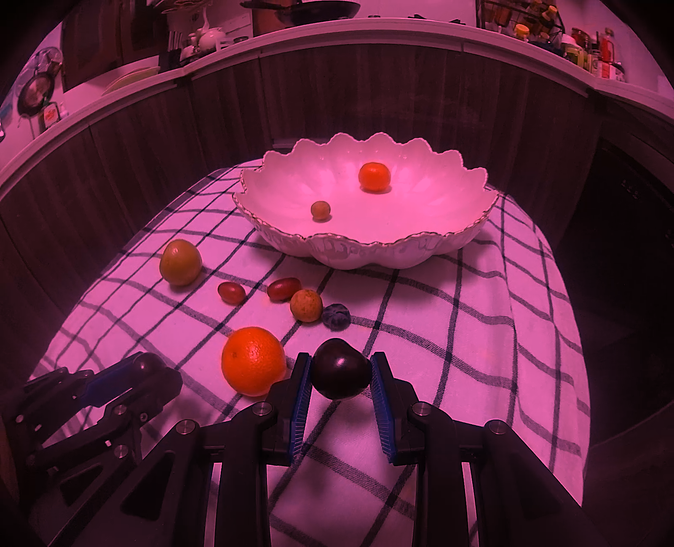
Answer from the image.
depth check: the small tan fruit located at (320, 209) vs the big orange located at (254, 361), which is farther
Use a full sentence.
Comparing the small tan fruit located at (320, 209) with the big orange located at (254, 361), the object at greater depth is the small tan fruit.
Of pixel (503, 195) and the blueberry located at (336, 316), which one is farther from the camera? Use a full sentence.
Of the blueberry located at (336, 316) and pixel (503, 195), the camera is farther from pixel (503, 195).
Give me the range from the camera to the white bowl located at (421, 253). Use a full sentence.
In this image, the depth of the white bowl located at (421, 253) is roughly 18.2 cm.
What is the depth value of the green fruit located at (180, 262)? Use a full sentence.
The depth of the green fruit located at (180, 262) is 21.8 cm.
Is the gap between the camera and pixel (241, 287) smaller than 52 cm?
Yes.
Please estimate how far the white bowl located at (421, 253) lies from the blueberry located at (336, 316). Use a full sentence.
The blueberry located at (336, 316) lies at a distance from the white bowl located at (421, 253) of about 7.9 cm.
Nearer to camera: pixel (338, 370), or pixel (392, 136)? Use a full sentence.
Looking at pixel (338, 370) and pixel (392, 136), what sits nearer the lens is pixel (338, 370).
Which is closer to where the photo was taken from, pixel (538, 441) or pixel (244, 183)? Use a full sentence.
Looking at pixel (538, 441) and pixel (244, 183), the camera sits closer to pixel (538, 441).
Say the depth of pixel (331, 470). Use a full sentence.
Pixel (331, 470) appears at a camera distance of 12.8 cm.
